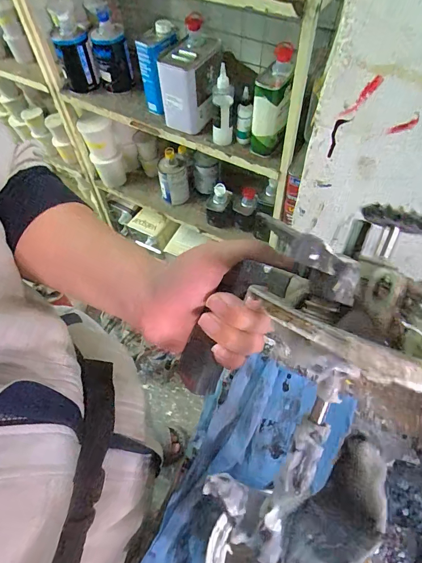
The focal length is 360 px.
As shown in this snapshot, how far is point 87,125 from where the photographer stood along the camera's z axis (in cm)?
102.4

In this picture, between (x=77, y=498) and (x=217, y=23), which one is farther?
(x=217, y=23)

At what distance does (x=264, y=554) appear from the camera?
0.210 meters

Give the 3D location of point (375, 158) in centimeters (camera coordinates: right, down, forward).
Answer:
(15.6, -11.7, 34.0)

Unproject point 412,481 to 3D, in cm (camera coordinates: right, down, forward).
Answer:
(24.2, 24.0, 43.1)

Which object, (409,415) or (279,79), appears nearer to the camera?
(409,415)

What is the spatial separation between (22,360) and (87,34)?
0.821 meters

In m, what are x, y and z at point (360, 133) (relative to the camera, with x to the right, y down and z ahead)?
(0.137, -0.135, 0.327)

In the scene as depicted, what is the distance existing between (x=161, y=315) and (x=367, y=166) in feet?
0.804

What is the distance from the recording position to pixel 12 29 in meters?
0.876

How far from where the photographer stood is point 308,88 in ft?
2.499

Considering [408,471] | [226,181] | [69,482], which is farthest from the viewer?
[226,181]

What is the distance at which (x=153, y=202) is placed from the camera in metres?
1.265

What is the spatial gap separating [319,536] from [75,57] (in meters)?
1.015

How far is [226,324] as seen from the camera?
0.271 m

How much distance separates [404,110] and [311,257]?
8.35 inches

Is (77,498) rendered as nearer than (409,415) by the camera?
Yes

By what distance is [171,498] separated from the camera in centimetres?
42.1

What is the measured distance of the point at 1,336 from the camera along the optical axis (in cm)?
24.8

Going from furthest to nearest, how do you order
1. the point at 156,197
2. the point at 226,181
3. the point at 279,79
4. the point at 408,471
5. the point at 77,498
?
the point at 156,197, the point at 226,181, the point at 279,79, the point at 408,471, the point at 77,498

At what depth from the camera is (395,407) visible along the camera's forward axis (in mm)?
475

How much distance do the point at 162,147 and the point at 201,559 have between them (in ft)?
3.416

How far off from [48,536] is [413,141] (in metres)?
0.416
